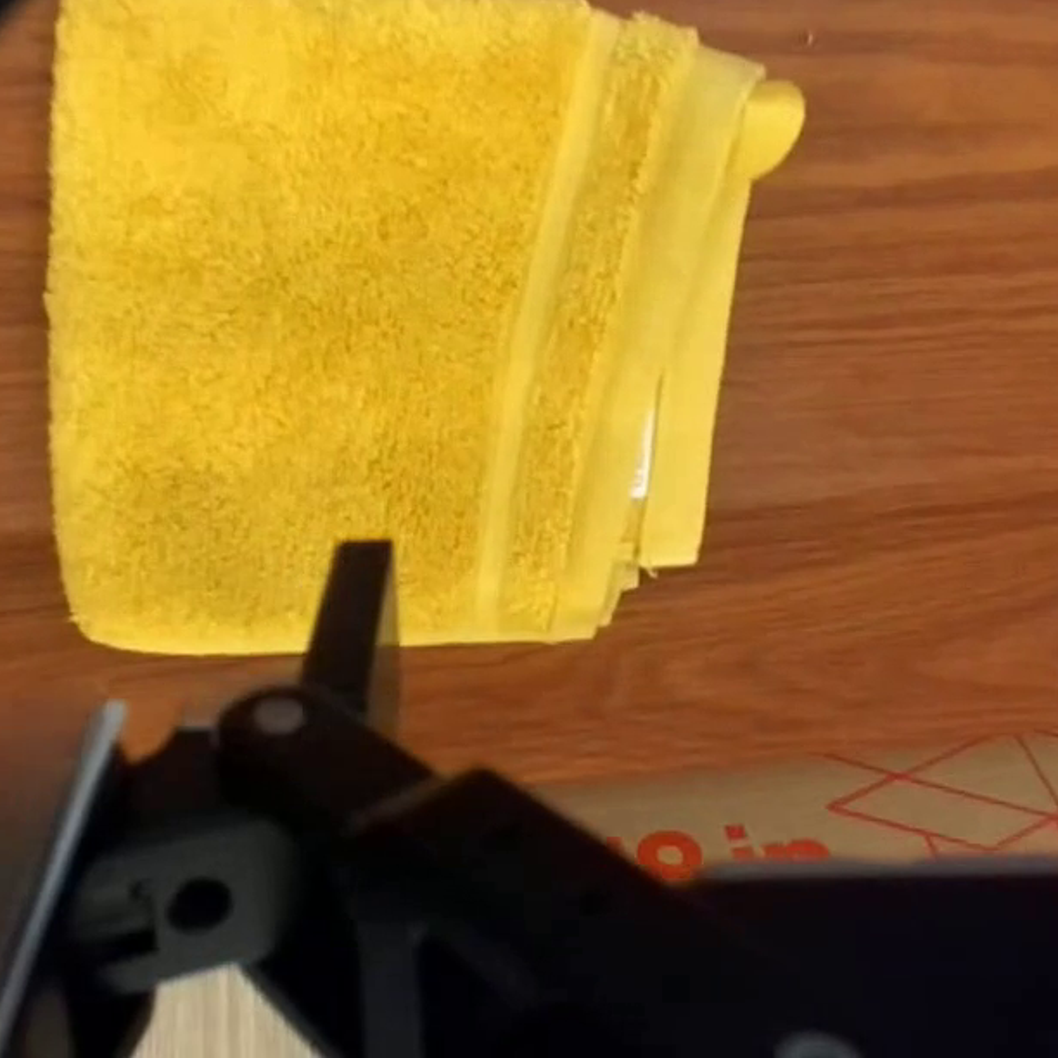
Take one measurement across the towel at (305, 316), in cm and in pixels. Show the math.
Physical size ≈ 17.8 cm
Edges: (48, 281), (720, 373)
Size in the image = √((720 - 48)² + (373 - 281)²) = 678 px
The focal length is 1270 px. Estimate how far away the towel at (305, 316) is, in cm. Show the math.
Distance from the camera = focal length × physical size / size in the image = 1270 × 17.8 / 678 = 33.3 cm
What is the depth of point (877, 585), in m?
0.416
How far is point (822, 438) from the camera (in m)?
0.390
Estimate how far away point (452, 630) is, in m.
0.370
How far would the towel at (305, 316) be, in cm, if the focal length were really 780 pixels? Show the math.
Distance from the camera = focal length × physical size / size in the image = 780 × 17.8 / 678 = 20.5 cm
